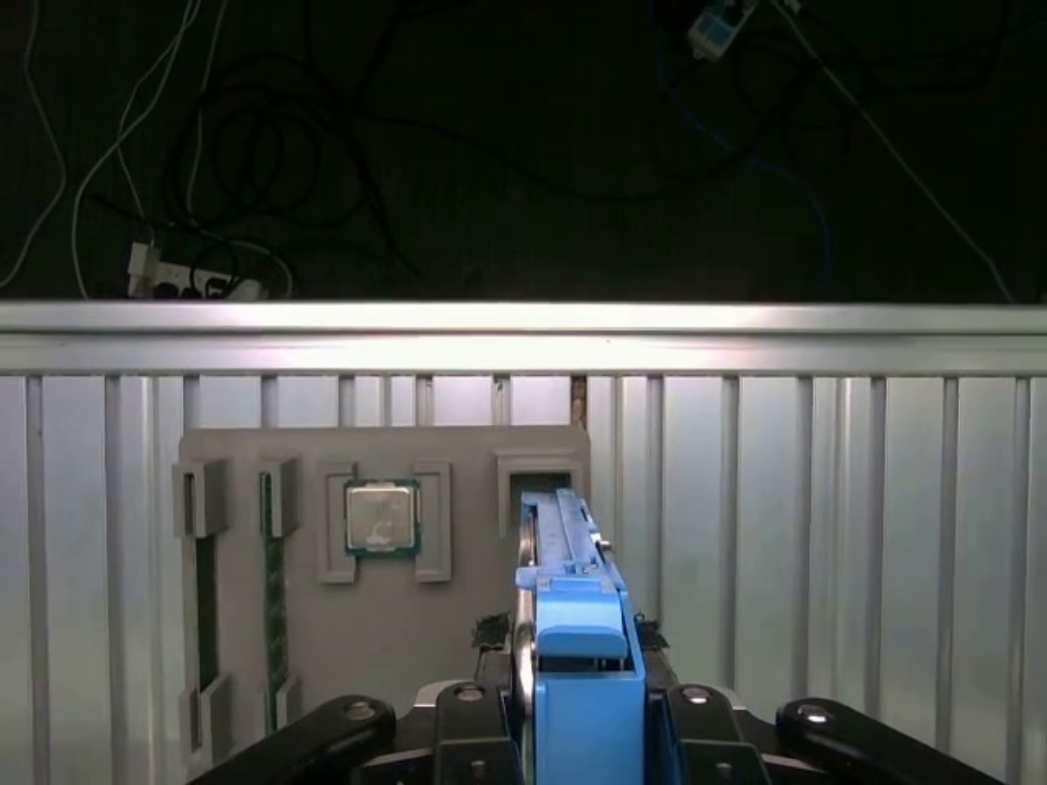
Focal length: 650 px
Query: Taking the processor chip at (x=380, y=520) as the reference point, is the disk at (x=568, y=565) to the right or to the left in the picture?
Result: right
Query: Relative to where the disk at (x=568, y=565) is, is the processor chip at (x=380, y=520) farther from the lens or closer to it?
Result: farther
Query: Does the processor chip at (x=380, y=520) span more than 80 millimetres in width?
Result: nope
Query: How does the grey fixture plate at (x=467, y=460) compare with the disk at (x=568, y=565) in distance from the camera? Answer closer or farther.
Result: farther
